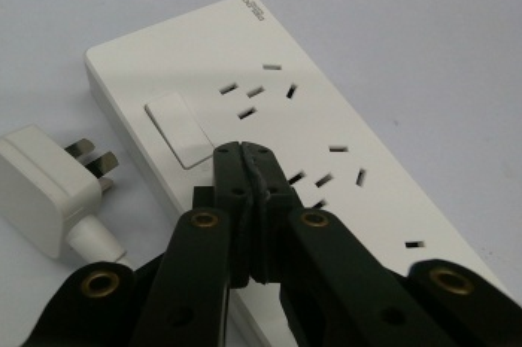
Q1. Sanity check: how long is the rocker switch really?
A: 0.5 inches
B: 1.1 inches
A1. B

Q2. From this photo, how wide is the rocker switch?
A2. 0.5 inches

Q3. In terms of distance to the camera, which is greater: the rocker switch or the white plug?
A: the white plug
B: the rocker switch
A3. B

